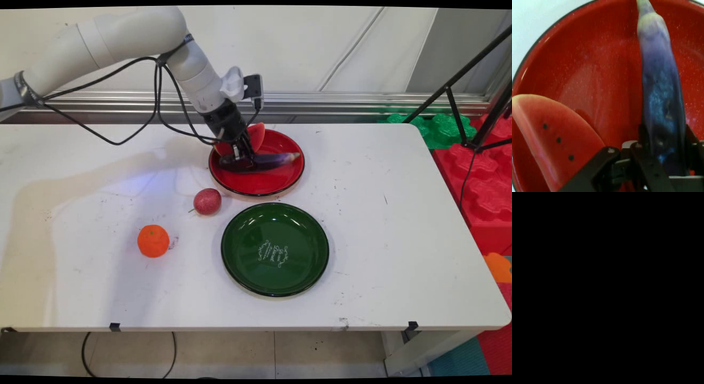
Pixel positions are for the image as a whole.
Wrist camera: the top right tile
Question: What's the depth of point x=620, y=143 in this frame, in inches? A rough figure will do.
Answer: around 10 inches

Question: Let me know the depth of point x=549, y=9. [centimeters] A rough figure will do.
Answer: around 27 centimeters

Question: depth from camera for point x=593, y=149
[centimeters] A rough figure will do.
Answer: around 21 centimeters

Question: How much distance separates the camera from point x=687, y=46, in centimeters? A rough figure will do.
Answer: around 24 centimeters

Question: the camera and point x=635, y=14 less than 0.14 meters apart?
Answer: no

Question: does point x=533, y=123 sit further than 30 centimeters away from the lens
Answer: no

